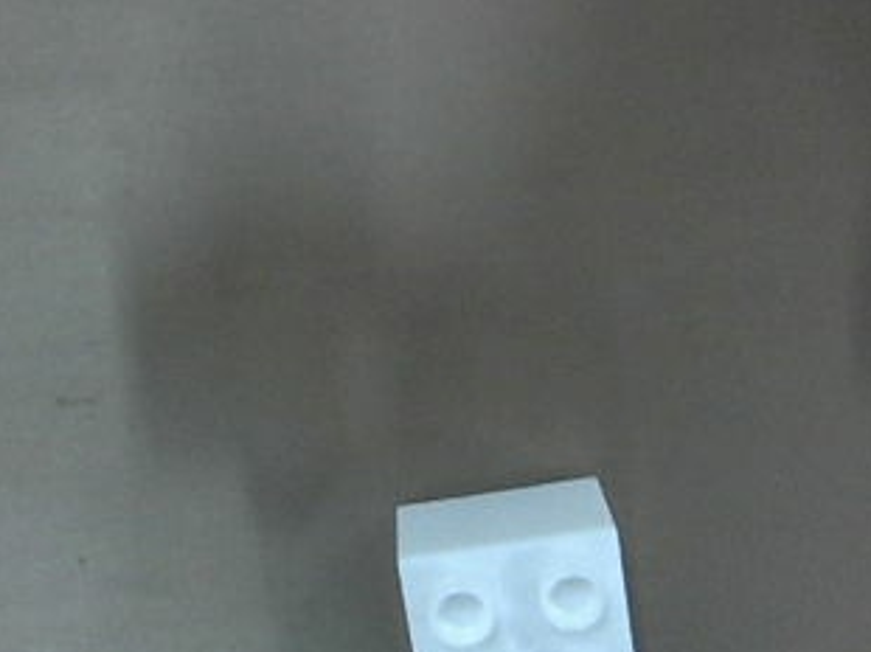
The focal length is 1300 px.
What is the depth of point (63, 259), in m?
0.20
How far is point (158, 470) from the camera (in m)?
0.20
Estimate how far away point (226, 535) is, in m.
0.20
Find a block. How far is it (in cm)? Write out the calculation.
Location: (509, 574)
Edge pixels: (411, 632), (625, 600)
Size in pixels = √((625 − 411)² + (632 − 600)²) = 216 px
Actual size ≈ 3.1 cm
Depth = focal length × actual size ÷ size in pixels = 1300 × 3.1 ÷ 216 = 18.7 cm
